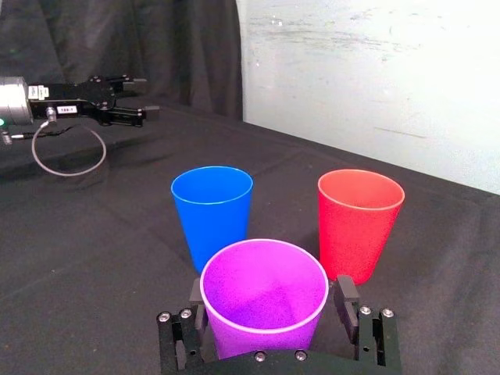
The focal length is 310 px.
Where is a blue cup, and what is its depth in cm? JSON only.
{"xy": [211, 206], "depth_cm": 21.6}
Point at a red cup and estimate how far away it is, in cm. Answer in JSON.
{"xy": [360, 223], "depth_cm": 21.6}
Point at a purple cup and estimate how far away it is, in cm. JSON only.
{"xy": [265, 300], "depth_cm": 19.1}
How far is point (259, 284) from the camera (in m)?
0.187
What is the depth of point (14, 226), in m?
0.334
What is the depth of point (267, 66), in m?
0.916
